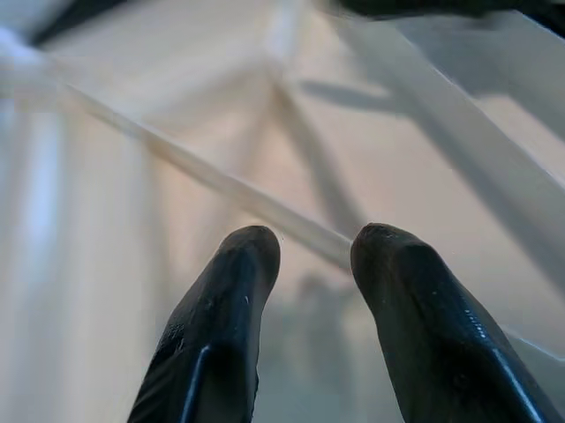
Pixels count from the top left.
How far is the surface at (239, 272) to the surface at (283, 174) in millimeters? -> About 109 millimetres.
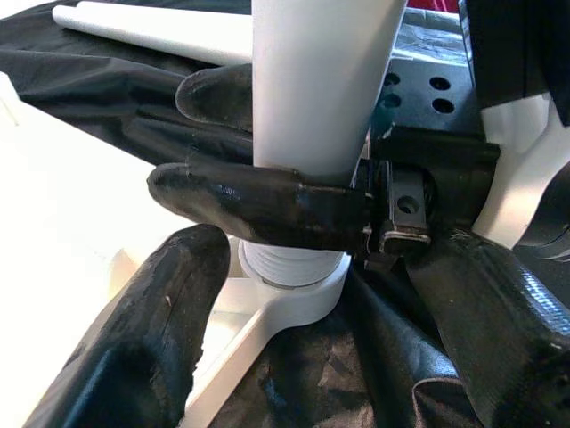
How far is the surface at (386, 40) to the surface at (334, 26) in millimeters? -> About 14 millimetres.
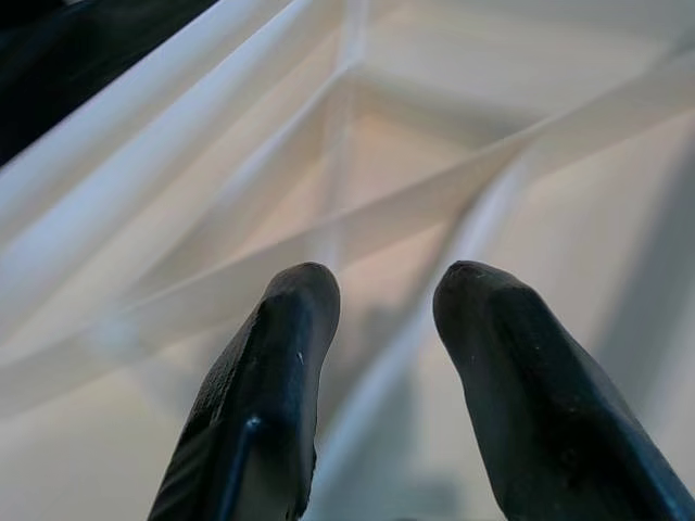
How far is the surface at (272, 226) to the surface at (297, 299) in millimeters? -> About 100 millimetres.
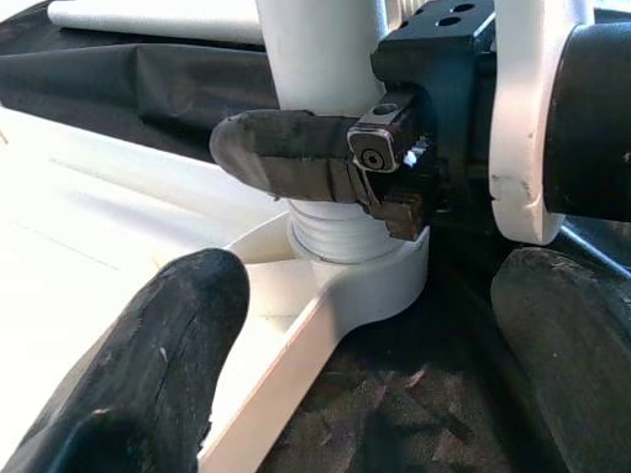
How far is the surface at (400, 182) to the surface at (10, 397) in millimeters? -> About 173 millimetres.
